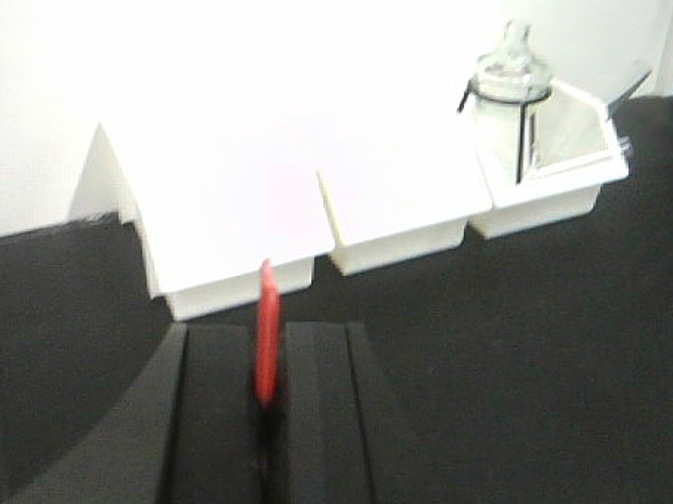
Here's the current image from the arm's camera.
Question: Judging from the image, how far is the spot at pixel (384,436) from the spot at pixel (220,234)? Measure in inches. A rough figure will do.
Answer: 25 inches

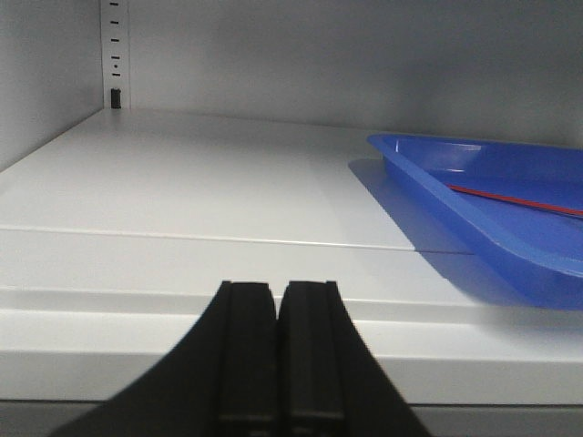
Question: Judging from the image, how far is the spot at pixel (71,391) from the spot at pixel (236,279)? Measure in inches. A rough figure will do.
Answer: 3 inches

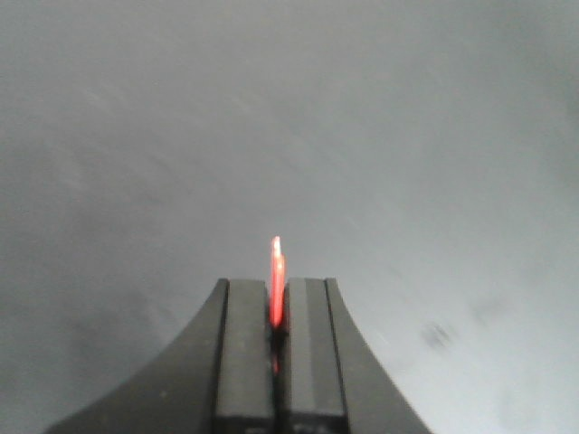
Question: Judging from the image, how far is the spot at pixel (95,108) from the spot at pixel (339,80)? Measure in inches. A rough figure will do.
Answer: 6 inches

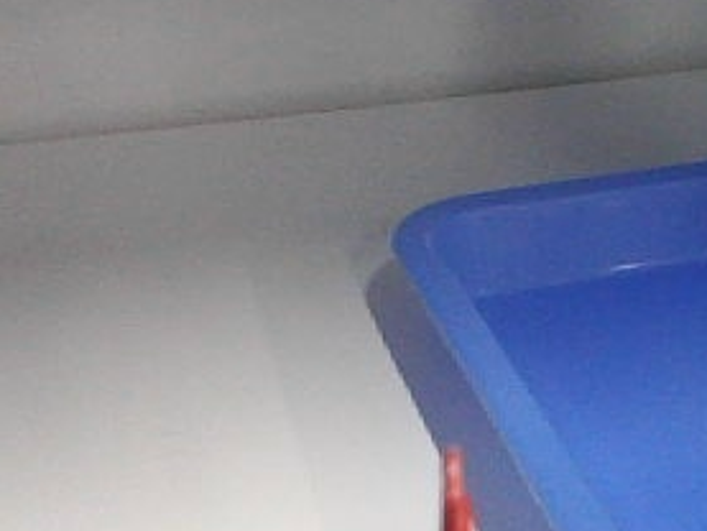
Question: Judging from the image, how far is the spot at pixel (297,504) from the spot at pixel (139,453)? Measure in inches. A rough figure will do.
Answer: 2 inches

